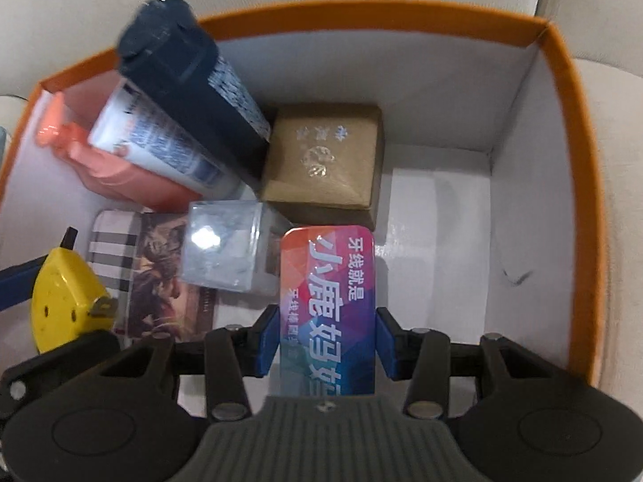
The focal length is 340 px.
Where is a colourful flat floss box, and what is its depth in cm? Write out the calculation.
Position in the image: (327, 292)
Endpoints: (280, 311), (376, 310)
Size in pixels = √((376 − 280)² + (311 − 310)²) = 96 px
Real size ≈ 3.8 cm
Depth = focal length × real size ÷ size in pixels = 340 × 3.8 ÷ 96 = 13.5 cm
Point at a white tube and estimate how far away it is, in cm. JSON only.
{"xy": [165, 145], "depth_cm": 15.1}
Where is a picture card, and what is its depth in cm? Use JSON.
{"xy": [156, 279], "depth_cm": 18.9}
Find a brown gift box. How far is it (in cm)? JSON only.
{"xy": [325, 154], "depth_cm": 18.3}
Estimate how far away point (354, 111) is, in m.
0.186
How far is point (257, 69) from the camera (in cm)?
16.2
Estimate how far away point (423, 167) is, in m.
0.220
